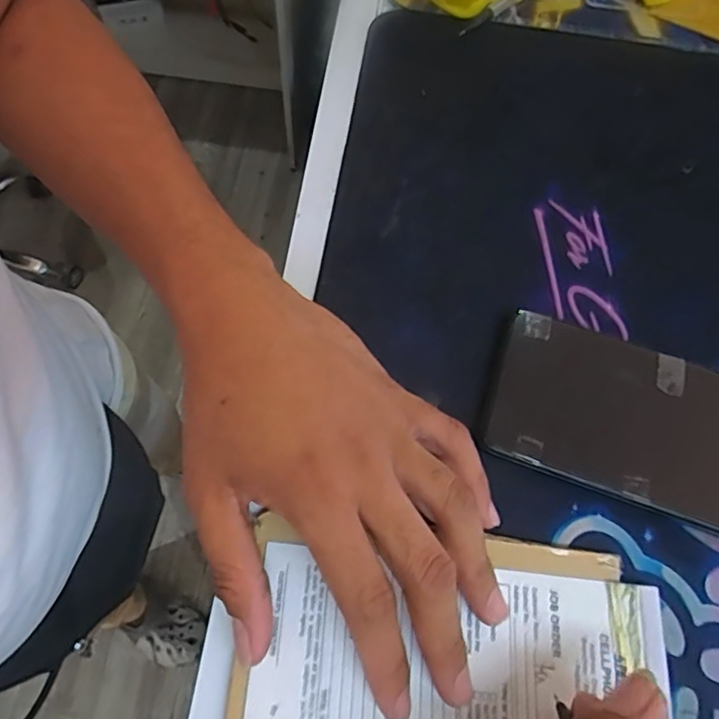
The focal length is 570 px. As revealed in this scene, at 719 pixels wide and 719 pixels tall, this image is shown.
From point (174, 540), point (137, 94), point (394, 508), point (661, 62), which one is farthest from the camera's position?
point (174, 540)

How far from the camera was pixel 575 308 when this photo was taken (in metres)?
0.306

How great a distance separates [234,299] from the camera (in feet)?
0.818

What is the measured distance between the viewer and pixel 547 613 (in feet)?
0.839

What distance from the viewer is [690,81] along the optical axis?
1.179 feet

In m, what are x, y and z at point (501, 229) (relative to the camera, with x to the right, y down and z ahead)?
(0.078, -0.073, 0.314)

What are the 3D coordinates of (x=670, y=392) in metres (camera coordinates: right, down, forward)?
(0.148, 0.013, 0.286)

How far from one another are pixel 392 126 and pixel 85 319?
33.6 centimetres

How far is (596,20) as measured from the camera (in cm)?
37.0

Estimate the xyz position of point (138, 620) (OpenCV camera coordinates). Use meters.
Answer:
(-0.427, 0.492, 1.135)

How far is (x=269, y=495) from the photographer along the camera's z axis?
22.3cm

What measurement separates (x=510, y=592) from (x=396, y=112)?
0.260 m

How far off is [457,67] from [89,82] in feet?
0.727

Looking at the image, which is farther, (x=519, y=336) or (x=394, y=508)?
(x=519, y=336)

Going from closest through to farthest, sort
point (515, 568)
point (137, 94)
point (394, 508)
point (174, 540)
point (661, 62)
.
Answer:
point (394, 508) < point (515, 568) < point (137, 94) < point (661, 62) < point (174, 540)

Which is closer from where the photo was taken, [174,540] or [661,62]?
[661,62]

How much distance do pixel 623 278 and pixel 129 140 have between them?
26.8 centimetres

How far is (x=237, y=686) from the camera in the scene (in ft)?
0.773

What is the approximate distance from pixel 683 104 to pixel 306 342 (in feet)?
0.957

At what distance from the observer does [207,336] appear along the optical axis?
23.9 centimetres

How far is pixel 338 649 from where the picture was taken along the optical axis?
0.246m

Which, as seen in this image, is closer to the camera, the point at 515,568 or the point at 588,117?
the point at 515,568
